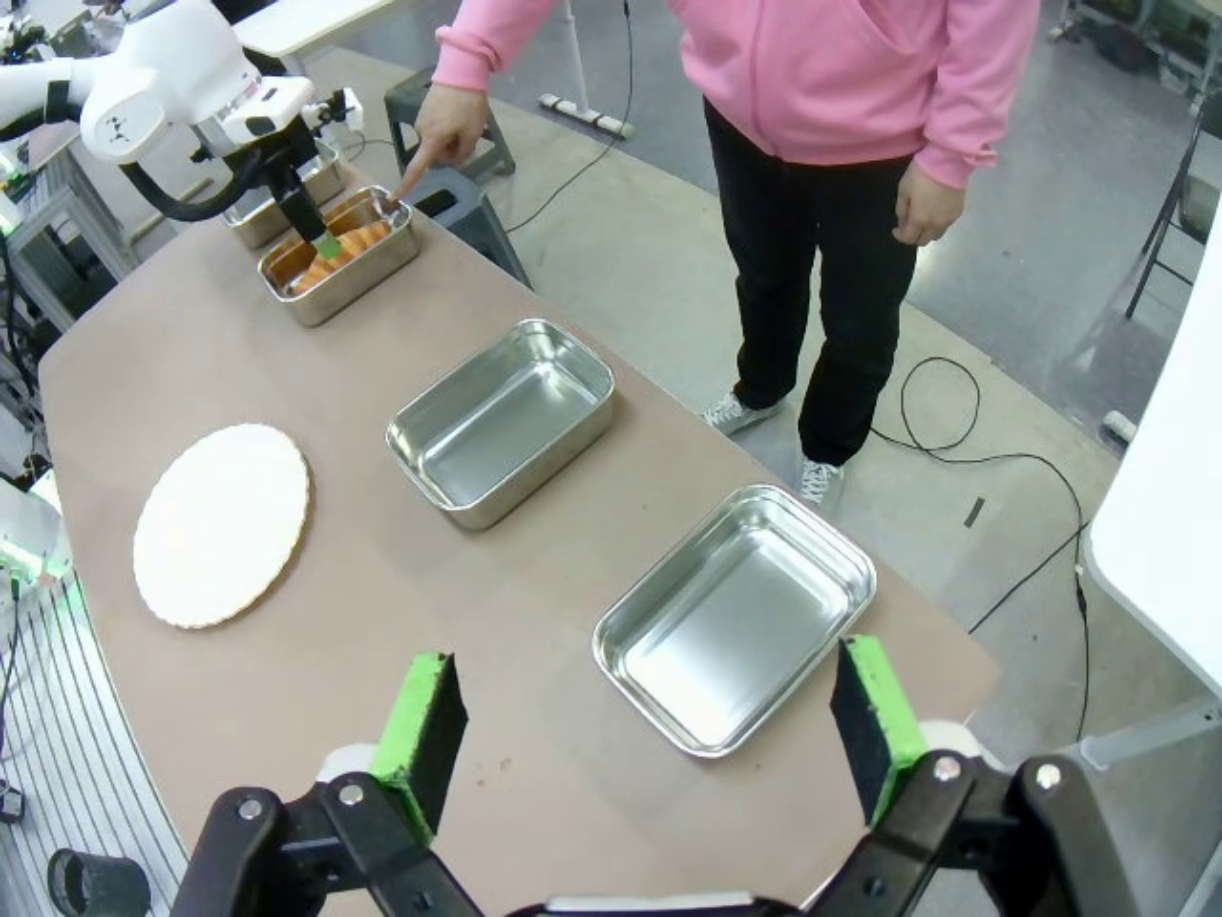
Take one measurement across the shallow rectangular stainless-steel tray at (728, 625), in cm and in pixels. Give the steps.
Real span: about 18.7 cm
Opposite edges: (642, 711), (827, 526)
Span in pixels = sqrt((827 - 642)^2 + (711 - 526)^2) = 262 px
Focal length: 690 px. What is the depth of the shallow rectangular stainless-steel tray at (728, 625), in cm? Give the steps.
Distance from the camera = focal length * real span / span in pixels = 690 * 18.7 / 262 = 49.2 cm
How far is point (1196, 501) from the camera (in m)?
0.49
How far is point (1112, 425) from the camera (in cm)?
145.0
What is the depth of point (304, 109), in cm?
57.8
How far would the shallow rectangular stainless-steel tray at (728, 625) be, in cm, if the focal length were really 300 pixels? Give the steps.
Distance from the camera = focal length * real span / span in pixels = 300 * 18.7 / 262 = 21.4 cm
